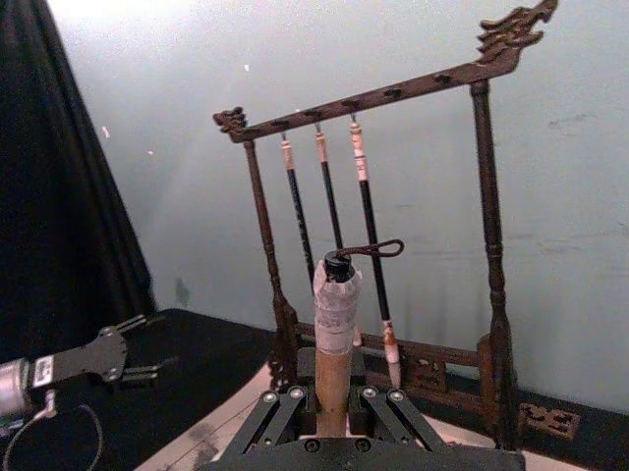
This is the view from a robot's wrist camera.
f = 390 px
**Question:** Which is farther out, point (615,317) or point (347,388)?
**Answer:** Probably point (615,317).

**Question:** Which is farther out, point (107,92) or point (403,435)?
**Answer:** Probably point (107,92).

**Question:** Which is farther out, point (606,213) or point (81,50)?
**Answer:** Probably point (81,50).

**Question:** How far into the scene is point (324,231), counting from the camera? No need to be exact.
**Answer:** It's roughly 566 mm from the lens.

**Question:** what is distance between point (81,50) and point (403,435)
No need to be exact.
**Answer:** That's roughly 1059 mm.

